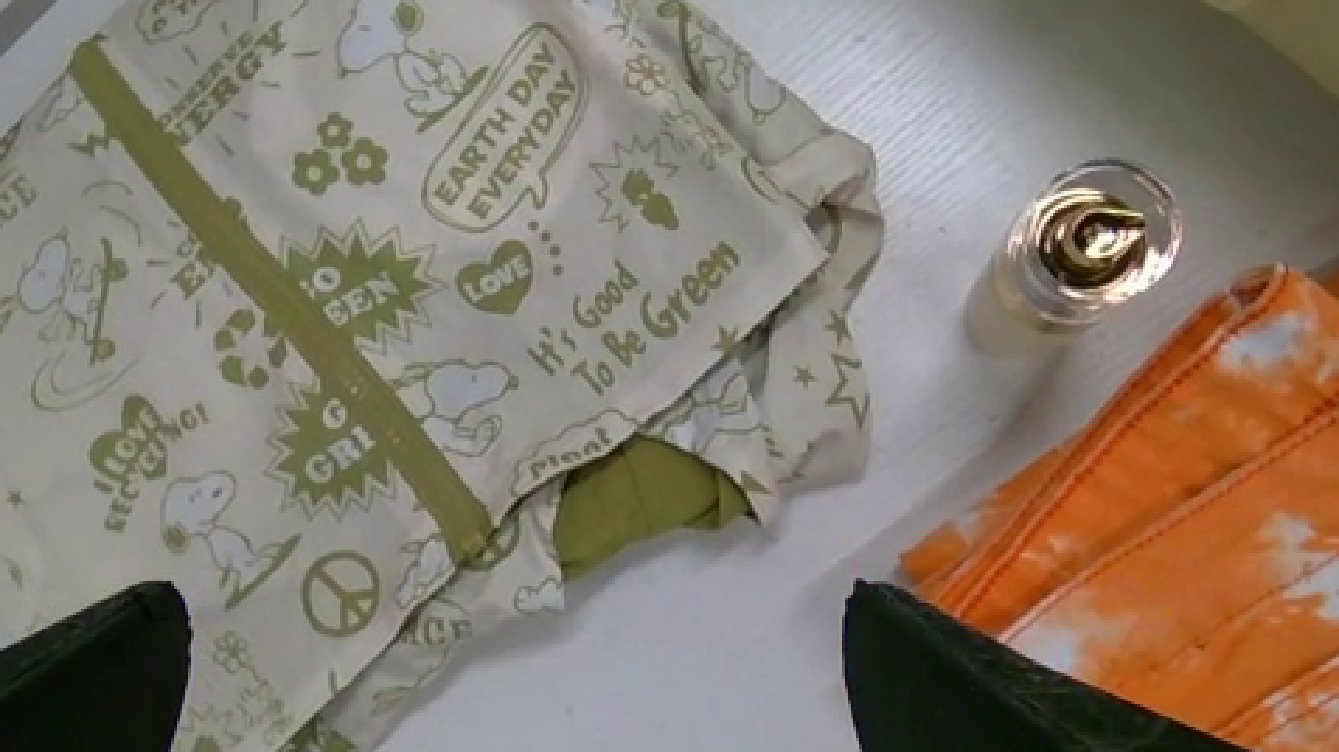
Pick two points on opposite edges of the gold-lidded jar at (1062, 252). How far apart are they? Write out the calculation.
True size ≈ 3.3 cm
Opposite edges: (1032, 206), (1104, 316)
Size in the image = √((1104 - 1032)² + (316 - 206)²) = 131 px
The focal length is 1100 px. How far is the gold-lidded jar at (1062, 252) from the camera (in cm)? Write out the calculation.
Distance from the camera = focal length × true size / size in the image = 1100 × 3.3 / 131 = 27.7 cm
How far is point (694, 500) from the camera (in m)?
0.373
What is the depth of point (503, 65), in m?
0.385
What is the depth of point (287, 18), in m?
0.401
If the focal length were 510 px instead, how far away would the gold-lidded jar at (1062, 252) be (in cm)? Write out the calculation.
Distance from the camera = focal length × true size / size in the image = 510 × 3.3 / 131 = 12.8 cm
